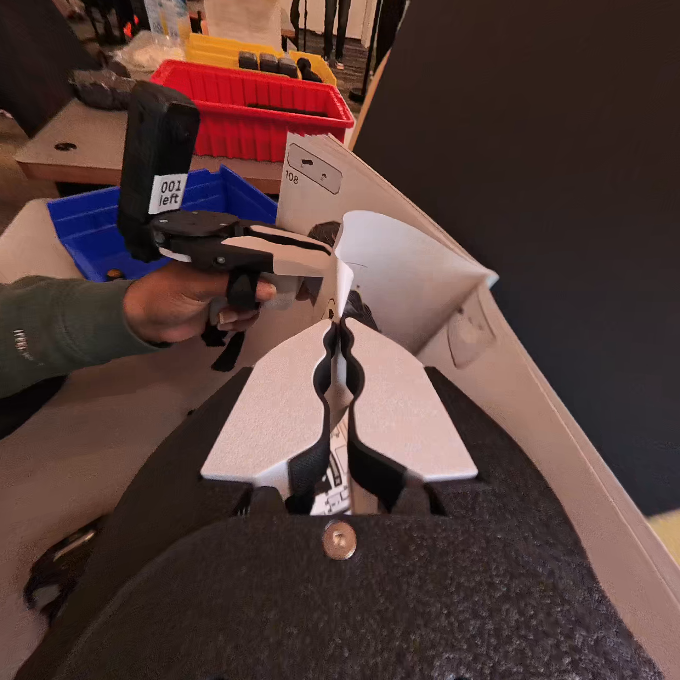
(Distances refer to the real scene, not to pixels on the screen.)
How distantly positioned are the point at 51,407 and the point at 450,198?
1.571ft

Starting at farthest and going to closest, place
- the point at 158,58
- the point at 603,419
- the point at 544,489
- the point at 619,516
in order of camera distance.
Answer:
1. the point at 158,58
2. the point at 603,419
3. the point at 619,516
4. the point at 544,489

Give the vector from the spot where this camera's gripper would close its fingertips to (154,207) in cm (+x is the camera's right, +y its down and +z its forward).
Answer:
(-14.2, -9.3, 7.3)

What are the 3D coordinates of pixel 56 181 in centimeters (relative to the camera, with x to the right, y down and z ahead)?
(-57.7, -32.2, 58.0)

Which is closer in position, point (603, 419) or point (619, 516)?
point (619, 516)

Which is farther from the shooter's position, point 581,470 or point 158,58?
point 158,58

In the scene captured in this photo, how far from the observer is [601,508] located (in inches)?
3.83

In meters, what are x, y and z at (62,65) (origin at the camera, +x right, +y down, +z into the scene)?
(-0.780, -0.772, 0.801)

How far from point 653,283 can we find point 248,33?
4.441 ft

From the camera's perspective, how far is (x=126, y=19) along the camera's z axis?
271.1 centimetres

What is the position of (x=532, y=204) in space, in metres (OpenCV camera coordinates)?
(0.098, -0.069, 0.146)

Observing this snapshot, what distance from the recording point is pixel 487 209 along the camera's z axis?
0.16 m

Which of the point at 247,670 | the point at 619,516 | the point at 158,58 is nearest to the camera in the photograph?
the point at 247,670

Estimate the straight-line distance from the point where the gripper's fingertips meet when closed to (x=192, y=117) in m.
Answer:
0.19

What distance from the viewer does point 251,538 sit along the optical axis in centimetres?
5.0

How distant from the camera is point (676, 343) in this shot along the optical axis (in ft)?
0.39

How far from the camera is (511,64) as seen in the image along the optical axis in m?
0.14

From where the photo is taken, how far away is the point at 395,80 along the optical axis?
0.616 ft

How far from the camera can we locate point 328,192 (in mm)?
221

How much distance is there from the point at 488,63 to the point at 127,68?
109.9 cm

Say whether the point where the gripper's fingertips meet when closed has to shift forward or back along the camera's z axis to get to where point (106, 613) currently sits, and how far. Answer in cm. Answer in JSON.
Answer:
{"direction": "back", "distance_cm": 10.3}

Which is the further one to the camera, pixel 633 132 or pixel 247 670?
pixel 633 132

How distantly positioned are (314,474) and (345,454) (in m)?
0.30

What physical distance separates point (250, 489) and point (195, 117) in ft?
0.82

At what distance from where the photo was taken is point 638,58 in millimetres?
115

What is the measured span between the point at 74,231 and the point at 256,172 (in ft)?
1.19

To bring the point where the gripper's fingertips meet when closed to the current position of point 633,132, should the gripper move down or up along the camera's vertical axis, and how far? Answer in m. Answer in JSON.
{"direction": "up", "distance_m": 0.078}
